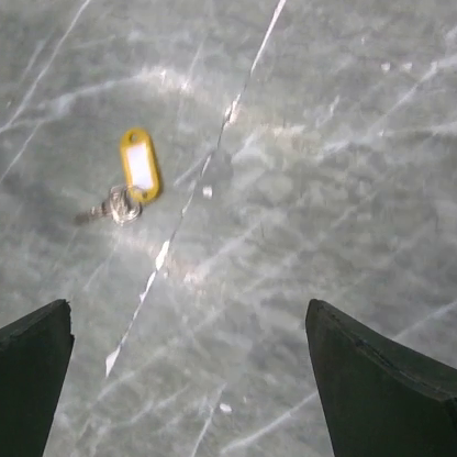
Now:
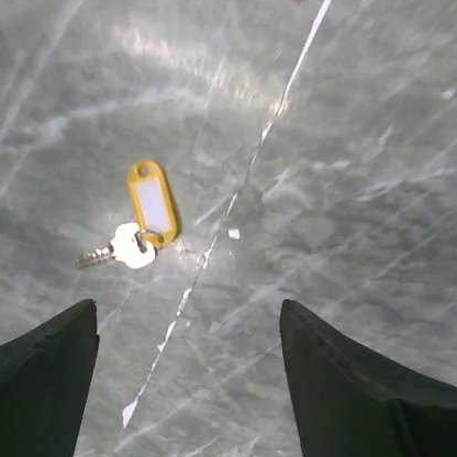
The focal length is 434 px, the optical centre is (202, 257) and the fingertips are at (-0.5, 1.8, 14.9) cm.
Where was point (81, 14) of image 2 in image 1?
[90, 10]
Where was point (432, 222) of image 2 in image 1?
[376, 178]
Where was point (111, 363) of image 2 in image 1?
[99, 312]
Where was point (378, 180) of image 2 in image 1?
[329, 142]
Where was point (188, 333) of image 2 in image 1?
[166, 283]
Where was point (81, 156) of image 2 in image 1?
[84, 127]
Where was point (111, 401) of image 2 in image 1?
[96, 349]
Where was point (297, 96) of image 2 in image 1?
[261, 71]
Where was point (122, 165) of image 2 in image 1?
[117, 134]
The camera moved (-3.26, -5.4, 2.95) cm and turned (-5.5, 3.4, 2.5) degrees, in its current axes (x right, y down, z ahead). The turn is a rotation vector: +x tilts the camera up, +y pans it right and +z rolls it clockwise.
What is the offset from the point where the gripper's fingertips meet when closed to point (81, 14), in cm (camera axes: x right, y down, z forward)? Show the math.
Match in image 1: (90, 10)
Lens distortion: small
With the camera's turn undone = (90, 10) rotated by (5.5, -3.4, -2.5) degrees = (41, -48)
Parallax in y = -48 − 14 = -62 px
Pixels from centre = -48 − 257 = -305 px
Depth = (focal length × move down − pixels from centre × move ahead) ÷ parallax = (434 × (-5.4) − (-305) × 2.95) ÷ (-62) = (-2343.6 − (-899.75)) ÷ (-62) = -1443.85 ÷ (-62) = 23.3 cm
Right of the camera = (x − centre x) × depth ÷ focal length = (81 − 202) × 23.3 ÷ 434 = -6.5 cm
Down from the camera = (y − centre y) × depth ÷ focal length = (14 − 257) × 23.3 ÷ 434 = -13.0 cm
From the fingertips = (right, down, depth) − fingertips = (-6.5, -13.0, 23.3) − (-0.5, 1.8, 14.9) = (-6.0, -14.8, 8.4) cm
If I closed now, would that point be between the fingertips? no
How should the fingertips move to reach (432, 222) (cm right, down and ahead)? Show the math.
Match in image 1: (376, 178)
Lens distortion: small
With the camera's turn undone = (376, 178) rotated by (5.5, -3.4, -2.5) degrees = (346, 129)
Parallax in y = 129 − 222 = -93 px
Pixels from centre = 129 − 257 = -128 px
Depth = (focal length × move down − pixels from centre × move ahead) ÷ parallax = (434 × (-5.4) − (-128) × 2.95) ÷ (-93) = (-2343.6 − (-377.6)) ÷ (-93) = -1966 ÷ (-93) = 21.1 cm
Right of the camera = (x − centre x) × depth ÷ focal length = (432 − 202) × 21.1 ÷ 434 = 11.2 cm
Down from the camera = (y − centre y) × depth ÷ focal length = (222 − 257) × 21.1 ÷ 434 = -1.7 cm
From the fingertips = (right, down, depth) − fingertips = (11.2, -1.7, 21.1) − (-0.5, 1.8, 14.9) = (11.7, -3.5, 6.2) cm
If I closed now, would that point be between the fingertips? no
